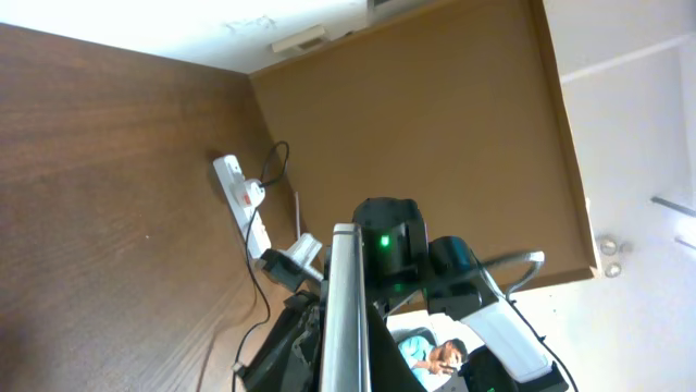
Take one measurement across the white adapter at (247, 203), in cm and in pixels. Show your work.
Physical span ≈ 6.6 cm
Endpoints: (232, 210), (263, 197)
Apparent span = √((263 - 232)² + (210 - 197)²) = 34 px
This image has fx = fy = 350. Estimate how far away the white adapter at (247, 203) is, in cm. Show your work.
Depth = focal length · physical span / apparent span = 350 · 6.6 / 34 = 67.9 cm
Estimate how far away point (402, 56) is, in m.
0.946
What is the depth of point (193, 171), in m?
0.578
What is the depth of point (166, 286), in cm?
44.2
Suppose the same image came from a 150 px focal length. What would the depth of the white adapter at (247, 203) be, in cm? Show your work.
Depth = focal length · physical span / apparent span = 150 · 6.6 / 34 = 29.1 cm
